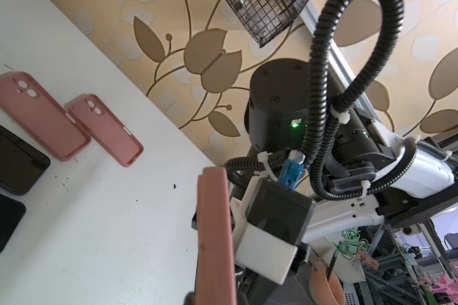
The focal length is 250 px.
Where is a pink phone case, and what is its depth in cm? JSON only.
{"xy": [27, 102], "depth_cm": 40.5}
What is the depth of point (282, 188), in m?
0.135
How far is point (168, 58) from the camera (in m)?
0.661
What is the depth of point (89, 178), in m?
0.430
